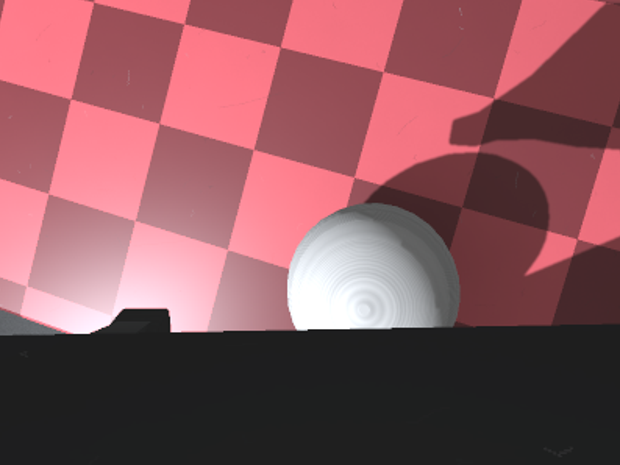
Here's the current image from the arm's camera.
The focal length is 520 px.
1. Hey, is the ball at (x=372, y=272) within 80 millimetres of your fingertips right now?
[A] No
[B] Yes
B
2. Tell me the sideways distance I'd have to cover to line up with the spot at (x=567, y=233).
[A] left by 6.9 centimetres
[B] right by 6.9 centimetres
B
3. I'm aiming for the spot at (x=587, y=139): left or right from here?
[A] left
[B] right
B
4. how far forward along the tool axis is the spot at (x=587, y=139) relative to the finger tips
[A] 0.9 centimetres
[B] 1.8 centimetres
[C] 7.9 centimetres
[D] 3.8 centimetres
C
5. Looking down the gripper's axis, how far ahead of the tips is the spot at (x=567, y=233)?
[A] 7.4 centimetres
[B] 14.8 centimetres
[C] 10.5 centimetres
A
